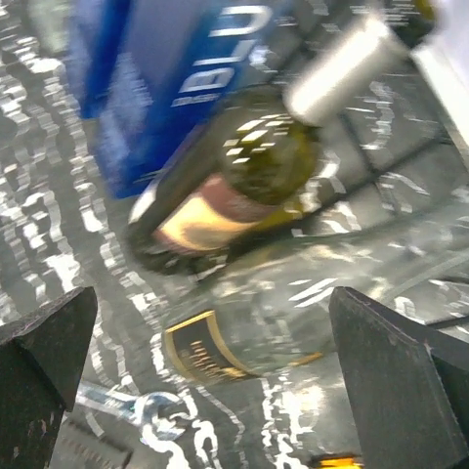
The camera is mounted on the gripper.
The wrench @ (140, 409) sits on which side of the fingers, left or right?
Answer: left
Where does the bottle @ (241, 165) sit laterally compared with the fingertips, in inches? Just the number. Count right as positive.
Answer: +0.9
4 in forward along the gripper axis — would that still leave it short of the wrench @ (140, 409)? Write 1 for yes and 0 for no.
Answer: 0
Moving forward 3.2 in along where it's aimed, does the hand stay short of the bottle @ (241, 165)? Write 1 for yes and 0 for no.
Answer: 1
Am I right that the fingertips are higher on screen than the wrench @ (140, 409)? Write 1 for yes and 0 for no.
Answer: 1
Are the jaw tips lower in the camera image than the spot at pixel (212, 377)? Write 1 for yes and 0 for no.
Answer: 0
